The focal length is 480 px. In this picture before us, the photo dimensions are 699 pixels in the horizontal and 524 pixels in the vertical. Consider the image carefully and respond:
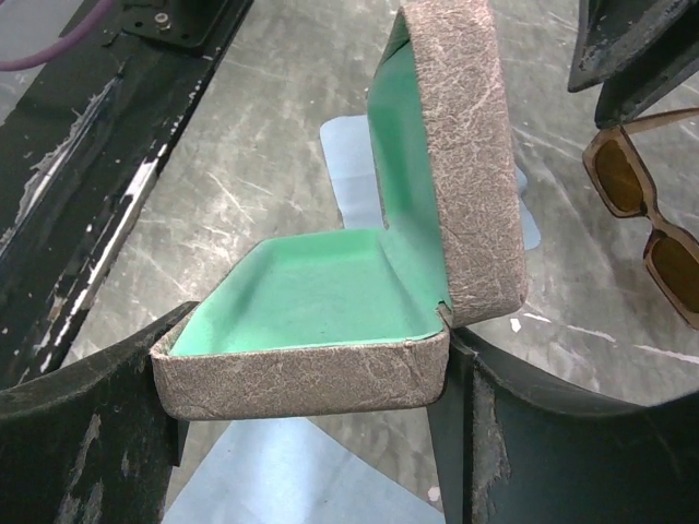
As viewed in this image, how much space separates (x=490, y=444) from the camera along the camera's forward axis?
0.092m

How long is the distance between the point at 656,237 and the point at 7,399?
0.346 m

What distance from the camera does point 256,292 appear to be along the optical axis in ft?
0.571

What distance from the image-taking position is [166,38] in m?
0.366

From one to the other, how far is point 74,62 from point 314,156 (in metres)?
0.203

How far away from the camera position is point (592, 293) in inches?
12.40

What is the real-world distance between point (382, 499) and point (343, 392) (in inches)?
7.23

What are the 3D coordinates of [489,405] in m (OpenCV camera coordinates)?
(0.027, 0.027, 0.091)

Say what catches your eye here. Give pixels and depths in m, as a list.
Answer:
- open brown-grey case (330, 289): 0.175 m
- thin amber-lensed sunglasses (672, 242): 0.298 m

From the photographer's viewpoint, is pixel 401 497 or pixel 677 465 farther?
pixel 401 497

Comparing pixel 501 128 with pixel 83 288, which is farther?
pixel 83 288

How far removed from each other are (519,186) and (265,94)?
20.1 centimetres

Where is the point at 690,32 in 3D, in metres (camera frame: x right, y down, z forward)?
(0.117, -0.079, 0.165)

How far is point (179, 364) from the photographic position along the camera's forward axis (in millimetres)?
101

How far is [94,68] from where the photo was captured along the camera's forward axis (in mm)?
354

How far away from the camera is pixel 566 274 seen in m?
0.319

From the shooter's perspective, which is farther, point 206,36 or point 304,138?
point 206,36

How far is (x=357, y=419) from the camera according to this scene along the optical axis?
27.0cm
